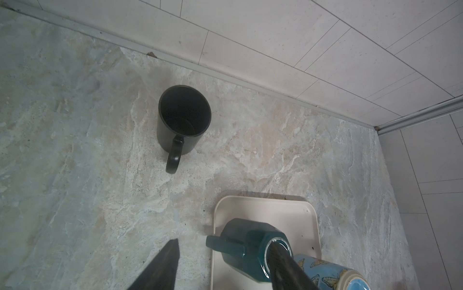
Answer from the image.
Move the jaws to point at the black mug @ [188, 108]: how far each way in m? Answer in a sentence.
I'd say 0.060 m left and 0.025 m up.

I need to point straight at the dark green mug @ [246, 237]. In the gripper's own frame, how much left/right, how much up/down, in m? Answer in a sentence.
Move the gripper 0.037 m right and 0.125 m down.

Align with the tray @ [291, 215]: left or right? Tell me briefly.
My answer: right.

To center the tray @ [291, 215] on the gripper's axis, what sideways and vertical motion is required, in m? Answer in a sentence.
The alignment correction needed for the tray @ [291, 215] in the tool frame is 0.167 m right and 0.209 m down.

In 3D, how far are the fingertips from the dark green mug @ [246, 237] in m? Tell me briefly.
My estimate: 0.166 m.

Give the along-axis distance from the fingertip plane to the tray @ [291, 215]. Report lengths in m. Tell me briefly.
Something like 0.221 m.

